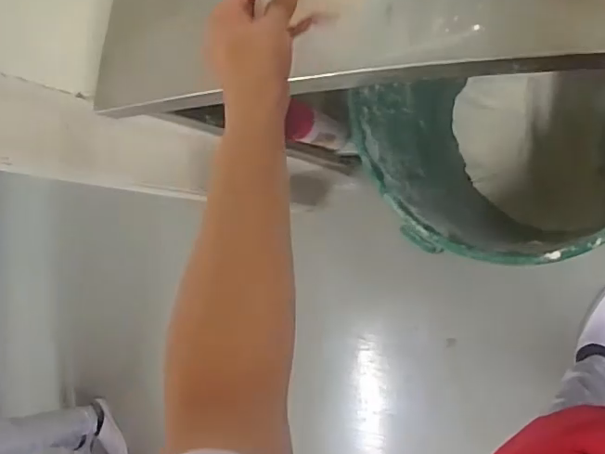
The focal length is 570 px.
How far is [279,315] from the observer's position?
1.317ft

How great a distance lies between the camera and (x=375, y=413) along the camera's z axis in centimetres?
149.7

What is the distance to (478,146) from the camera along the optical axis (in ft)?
3.26

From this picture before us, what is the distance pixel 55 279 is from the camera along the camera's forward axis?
7.538 feet

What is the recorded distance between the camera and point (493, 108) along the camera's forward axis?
0.99 m

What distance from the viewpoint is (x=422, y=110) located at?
0.88m

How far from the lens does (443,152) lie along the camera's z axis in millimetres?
936
